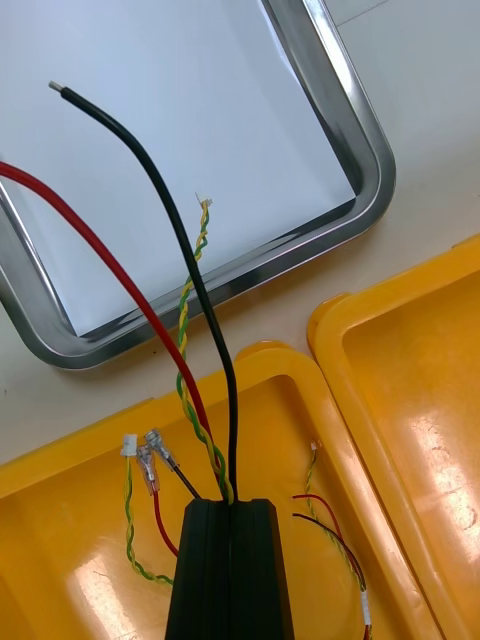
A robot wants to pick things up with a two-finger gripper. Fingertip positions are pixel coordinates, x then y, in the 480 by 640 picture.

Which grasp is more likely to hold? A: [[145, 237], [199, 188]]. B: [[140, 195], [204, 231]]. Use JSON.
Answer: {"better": "A", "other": "finger_hits_object"}

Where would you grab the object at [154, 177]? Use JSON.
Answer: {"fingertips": [[151, 228], [196, 199]]}

